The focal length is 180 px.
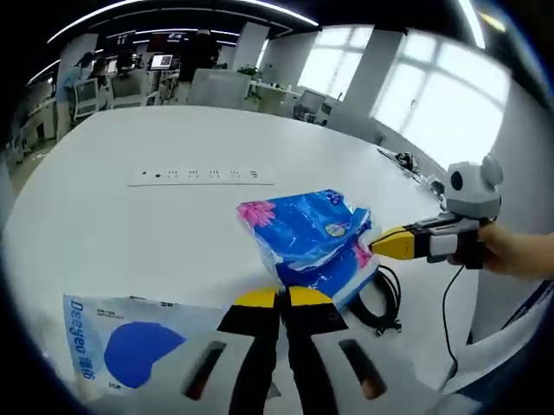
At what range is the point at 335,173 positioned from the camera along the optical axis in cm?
52.1

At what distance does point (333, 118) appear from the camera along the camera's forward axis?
1.298m

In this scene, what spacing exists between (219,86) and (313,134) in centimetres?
92.5

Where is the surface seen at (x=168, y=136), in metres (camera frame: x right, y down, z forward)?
(-0.310, -0.189, 0.398)

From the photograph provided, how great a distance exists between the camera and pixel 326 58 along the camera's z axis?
2805 mm

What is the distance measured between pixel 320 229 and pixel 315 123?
2859 millimetres

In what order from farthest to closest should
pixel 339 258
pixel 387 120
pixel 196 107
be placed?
pixel 387 120 > pixel 196 107 > pixel 339 258

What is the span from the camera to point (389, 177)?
718mm

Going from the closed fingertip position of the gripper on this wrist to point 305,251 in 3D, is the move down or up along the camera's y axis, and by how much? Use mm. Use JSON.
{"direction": "up", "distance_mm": 19}

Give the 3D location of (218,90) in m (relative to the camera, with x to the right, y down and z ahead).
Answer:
(-0.497, -0.893, 1.143)

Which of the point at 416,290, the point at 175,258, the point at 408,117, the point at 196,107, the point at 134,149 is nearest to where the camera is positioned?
the point at 175,258

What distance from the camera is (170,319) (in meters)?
0.125

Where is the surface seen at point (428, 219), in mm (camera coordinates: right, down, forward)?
(188, 17, 181)

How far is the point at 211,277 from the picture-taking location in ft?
0.618

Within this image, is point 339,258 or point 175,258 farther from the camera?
point 175,258

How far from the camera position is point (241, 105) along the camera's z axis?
4.125ft

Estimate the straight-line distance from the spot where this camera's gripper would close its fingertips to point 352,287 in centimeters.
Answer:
6.7

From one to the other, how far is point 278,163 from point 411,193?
66.4cm

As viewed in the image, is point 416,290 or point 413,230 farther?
point 416,290

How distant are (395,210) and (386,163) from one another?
0.571 meters

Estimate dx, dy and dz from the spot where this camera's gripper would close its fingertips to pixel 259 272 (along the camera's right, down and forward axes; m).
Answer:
(-0.027, 0.032, 0.090)

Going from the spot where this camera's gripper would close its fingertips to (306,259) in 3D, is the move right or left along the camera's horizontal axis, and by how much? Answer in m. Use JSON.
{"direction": "right", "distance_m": 0.019}

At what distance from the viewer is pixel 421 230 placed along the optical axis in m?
0.153

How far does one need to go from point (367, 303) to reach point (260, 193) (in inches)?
10.28

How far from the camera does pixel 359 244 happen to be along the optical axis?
0.165 m

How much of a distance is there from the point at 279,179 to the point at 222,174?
0.121 meters

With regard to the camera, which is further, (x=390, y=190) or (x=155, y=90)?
(x=155, y=90)
